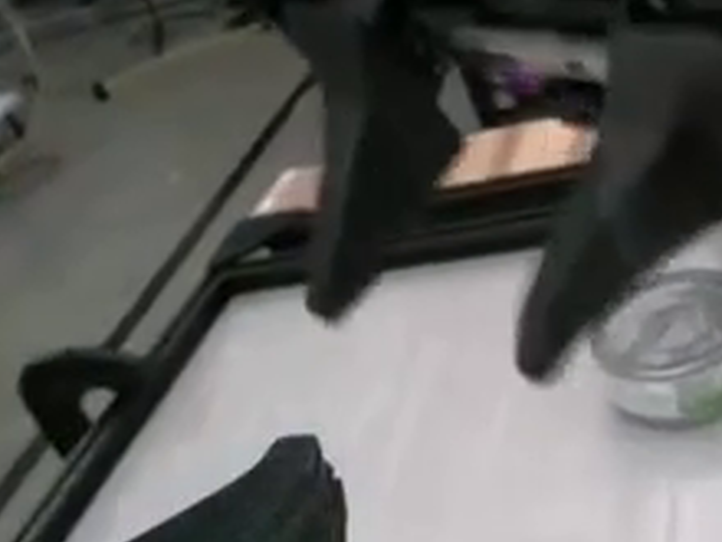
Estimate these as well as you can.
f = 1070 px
[request] Which has the larger distance to the camera, the spot at (260, 64) or the silver-topped tin seen at (677, 343)?
[reply] the spot at (260, 64)
[request] Give the depth of the spot at (277, 477) relative to the camera. (in inches)
[reply] about 3.8 inches
[request] Tell me how far it is between the silver-topped tin seen at (677, 343) and the spot at (119, 228). (in inches)
[reply] about 117.7 inches
[request] Determine whether the spot at (119, 228) is positioned at a distance of less than 100 inches from the camera. Answer yes or no.
[reply] no
[request] Say how much deeper the spot at (658, 313) sits than the spot at (464, 4). (in inches)
[reply] about 9.3 inches
[request] Tell me how far into the scene the spot at (8, 346) sits, measured from the camera. (in inches)
[reply] about 117.2 inches
[request] How far back from the lens is the spot at (342, 205)? (in inches)
[reply] about 10.6 inches
